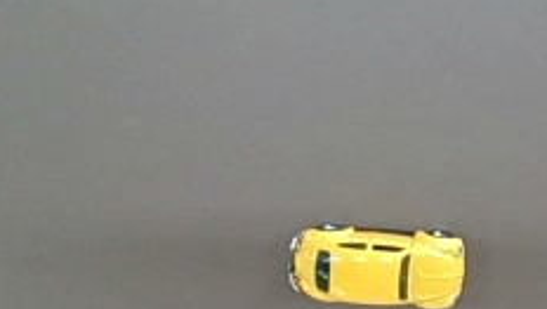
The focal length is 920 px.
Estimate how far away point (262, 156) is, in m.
0.574
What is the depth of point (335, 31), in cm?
55.7
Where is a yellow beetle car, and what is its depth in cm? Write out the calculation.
Location: (340, 265)
Edges: (288, 261), (462, 272)
Size in pixels = √((462 - 288)² + (272 - 261)²) = 174 px
Real size ≈ 10.8 cm
Distance from the camera = focal length × real size / size in pixels = 920 × 10.8 / 174 = 57.1 cm
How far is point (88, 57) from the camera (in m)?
0.559
